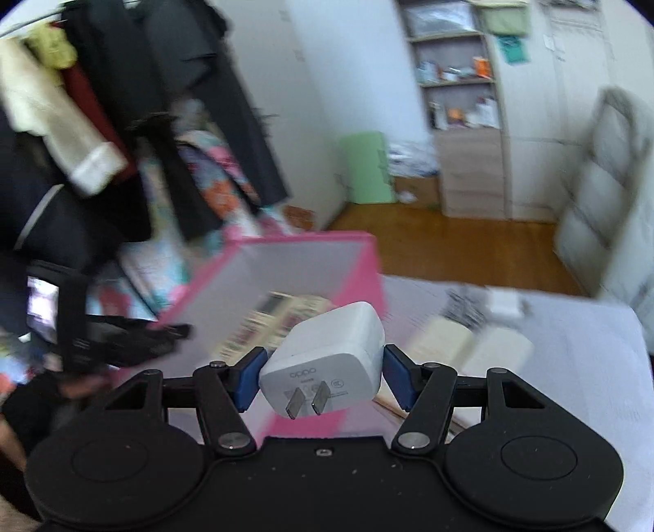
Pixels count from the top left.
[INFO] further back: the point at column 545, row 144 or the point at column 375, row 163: the point at column 375, row 163
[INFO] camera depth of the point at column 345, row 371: 11cm
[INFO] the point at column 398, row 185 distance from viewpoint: 211cm
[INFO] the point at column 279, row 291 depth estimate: 45cm
